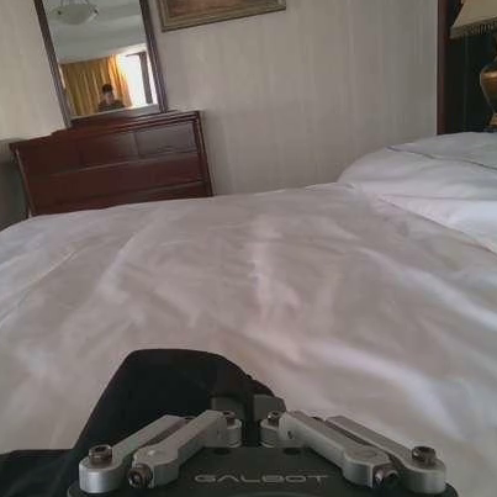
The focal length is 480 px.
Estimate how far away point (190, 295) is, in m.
0.709
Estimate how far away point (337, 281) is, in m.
0.646
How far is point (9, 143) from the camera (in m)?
2.883
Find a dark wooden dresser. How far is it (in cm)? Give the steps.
Location: (141, 158)
Endpoints: (21, 172), (205, 152)
Size in pixels = sqrt((205 - 21)**2 + (172 - 152)**2) = 185 px
Actual size ~ 113.2 cm
Distance from the camera = focal length * actual size / size in pixels = 480 * 113.2 / 185 = 293.7 cm
